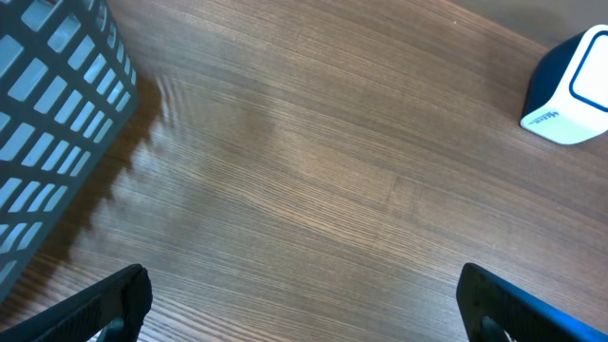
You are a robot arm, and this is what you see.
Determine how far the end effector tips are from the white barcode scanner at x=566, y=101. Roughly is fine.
44 cm
